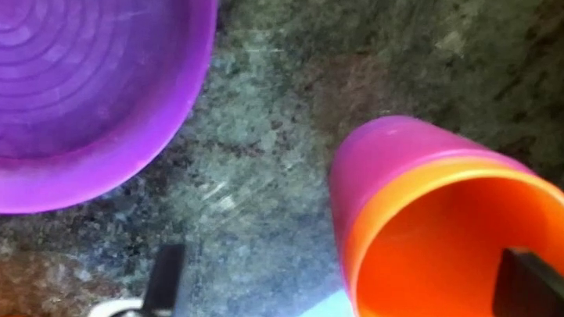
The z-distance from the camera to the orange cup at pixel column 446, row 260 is 9.4 inches.
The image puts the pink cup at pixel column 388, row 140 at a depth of 9.0 inches.
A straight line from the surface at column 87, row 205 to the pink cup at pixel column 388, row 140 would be 5.8 inches long.
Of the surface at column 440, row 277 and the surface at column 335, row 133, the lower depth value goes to the surface at column 440, row 277.
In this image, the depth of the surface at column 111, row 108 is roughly 10.1 inches.
